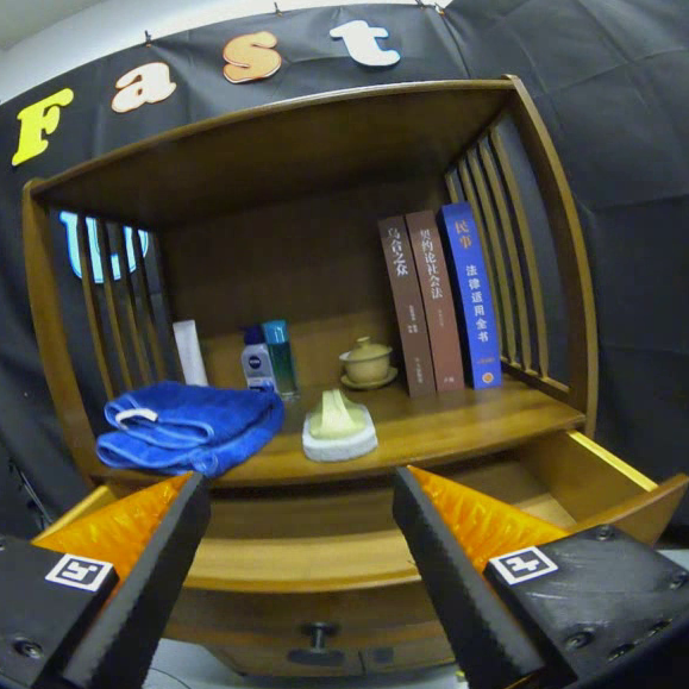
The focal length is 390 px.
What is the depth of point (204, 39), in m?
1.007
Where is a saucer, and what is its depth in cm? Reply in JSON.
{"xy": [368, 386], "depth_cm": 56.9}
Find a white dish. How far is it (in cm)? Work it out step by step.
Position in the image: (338, 428)
Endpoints: (302, 431), (371, 419)
Span in pixels = √((371 - 302)² + (431 - 419)²) = 70 px
Physical span ≈ 7.0 cm
Depth = focal length × physical span / span in pixels = 390 × 7.0 / 70 = 39.0 cm
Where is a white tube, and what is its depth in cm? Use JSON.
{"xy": [189, 354], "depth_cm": 61.4}
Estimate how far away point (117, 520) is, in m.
0.096
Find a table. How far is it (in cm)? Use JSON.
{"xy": [469, 426], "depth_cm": 35.9}
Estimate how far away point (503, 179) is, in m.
0.386
